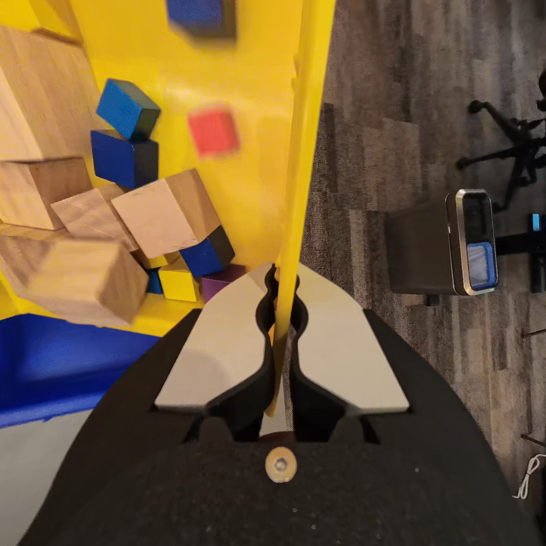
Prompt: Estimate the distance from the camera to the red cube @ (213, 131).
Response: It's about 14.8 cm away.

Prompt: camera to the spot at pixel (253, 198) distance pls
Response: The depth is 16.3 cm.

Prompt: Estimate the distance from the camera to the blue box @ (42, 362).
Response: 28.7 cm.

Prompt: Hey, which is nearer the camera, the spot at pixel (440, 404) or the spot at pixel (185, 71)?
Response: The spot at pixel (440, 404) is closest.

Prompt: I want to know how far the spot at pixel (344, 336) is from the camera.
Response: The depth is 8.2 cm.

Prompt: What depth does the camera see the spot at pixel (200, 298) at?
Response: I'd estimate 18.5 cm.

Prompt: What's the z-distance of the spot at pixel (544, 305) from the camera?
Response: Looks like 178.0 cm.

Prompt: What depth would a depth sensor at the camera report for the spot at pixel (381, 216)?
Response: Approximately 132.8 cm.

